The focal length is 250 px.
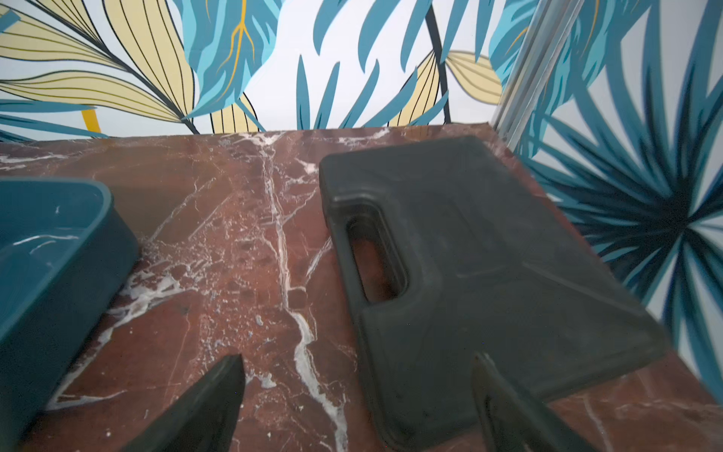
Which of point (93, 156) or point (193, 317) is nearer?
point (193, 317)

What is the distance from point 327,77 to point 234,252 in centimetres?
28.2

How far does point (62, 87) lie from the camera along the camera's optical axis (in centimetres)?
36.5

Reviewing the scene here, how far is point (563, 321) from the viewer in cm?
15.5

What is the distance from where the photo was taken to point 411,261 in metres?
0.183

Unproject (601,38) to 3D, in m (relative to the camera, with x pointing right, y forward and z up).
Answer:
(0.295, 0.302, 0.204)

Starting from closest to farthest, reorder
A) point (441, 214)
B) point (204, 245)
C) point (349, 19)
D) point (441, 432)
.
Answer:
point (441, 432)
point (441, 214)
point (204, 245)
point (349, 19)

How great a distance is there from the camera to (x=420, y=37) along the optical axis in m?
0.366

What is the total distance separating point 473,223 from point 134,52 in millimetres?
474

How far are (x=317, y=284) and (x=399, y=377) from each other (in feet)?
0.406

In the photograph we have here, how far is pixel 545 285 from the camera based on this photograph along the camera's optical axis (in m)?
0.171

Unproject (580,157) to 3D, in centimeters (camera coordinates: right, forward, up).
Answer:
(30.1, 33.7, 8.0)

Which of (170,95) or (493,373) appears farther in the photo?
(170,95)

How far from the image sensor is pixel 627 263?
0.288m

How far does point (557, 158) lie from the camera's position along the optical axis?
37.5 centimetres

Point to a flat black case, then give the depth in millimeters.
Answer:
(488, 255), 185 millimeters

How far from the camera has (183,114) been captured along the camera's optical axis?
408 millimetres

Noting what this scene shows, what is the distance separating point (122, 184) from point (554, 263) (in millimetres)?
472

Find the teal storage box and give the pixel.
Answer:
(51, 255)
